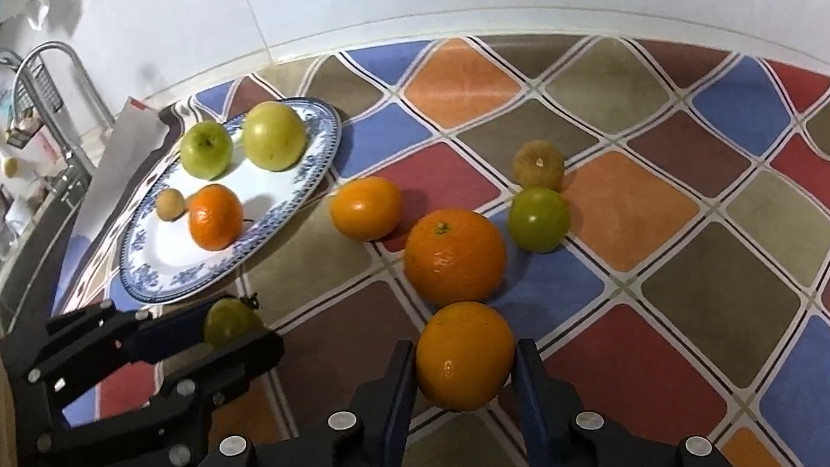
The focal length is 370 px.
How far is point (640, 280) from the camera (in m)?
0.153
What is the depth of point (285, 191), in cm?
22.0
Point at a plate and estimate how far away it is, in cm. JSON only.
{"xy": [161, 266], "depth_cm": 20.1}
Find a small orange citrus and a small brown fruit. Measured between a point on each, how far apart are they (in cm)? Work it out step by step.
Small orange citrus: pixel (464, 351), depth ≈ 10.4 cm
Small brown fruit: pixel (538, 162), depth ≈ 17.8 cm
Difference in the image plane ≈ 8.1 cm
Depth difference = 17.8 - 10.4 = 7.4 cm
Straight-line distance = sqrt(difference in the image plane^2 + depth difference^2) = sqrt(8.1^2 + 7.4^2) = 11.0 cm
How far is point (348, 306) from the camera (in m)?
0.167
